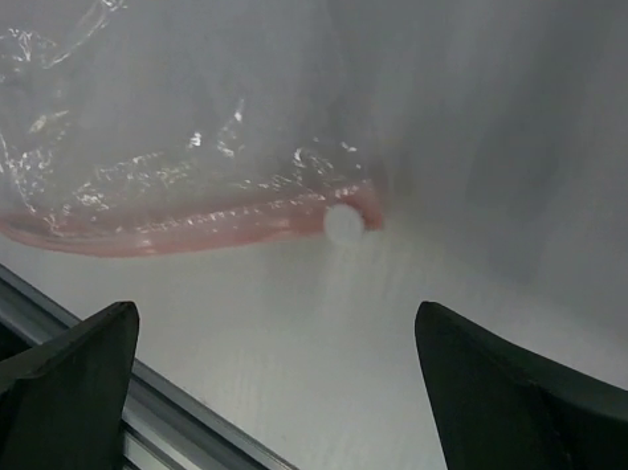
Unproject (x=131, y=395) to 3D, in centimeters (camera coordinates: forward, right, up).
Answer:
(30.3, -11.0, -9.6)

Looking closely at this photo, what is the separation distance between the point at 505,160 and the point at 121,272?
19.9cm

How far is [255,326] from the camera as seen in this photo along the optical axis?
0.227 metres

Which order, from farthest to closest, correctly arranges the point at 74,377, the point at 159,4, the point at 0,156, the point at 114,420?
the point at 0,156, the point at 159,4, the point at 114,420, the point at 74,377

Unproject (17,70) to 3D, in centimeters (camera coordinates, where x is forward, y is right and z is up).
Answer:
(27.0, -16.0, 8.9)

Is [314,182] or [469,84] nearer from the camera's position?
[469,84]

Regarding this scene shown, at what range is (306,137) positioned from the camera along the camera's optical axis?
189 millimetres

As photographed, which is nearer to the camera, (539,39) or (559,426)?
(559,426)

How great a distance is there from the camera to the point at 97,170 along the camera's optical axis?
256 mm

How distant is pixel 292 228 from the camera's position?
202mm

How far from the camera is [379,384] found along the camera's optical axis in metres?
0.201

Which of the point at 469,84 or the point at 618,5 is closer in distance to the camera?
the point at 618,5

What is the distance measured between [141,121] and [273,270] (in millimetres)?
92

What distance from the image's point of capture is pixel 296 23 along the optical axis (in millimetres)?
179

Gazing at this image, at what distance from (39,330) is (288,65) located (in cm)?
26.0

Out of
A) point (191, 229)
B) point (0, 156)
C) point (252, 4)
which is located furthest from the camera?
point (0, 156)

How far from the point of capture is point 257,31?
188 millimetres

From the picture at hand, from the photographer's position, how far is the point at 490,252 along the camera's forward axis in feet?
0.543

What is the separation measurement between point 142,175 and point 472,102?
153mm

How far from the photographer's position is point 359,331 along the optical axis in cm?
19.9

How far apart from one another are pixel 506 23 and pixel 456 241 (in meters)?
0.065

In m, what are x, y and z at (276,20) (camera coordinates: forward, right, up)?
(0.183, -0.013, 0.075)

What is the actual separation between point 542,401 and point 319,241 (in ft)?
0.404
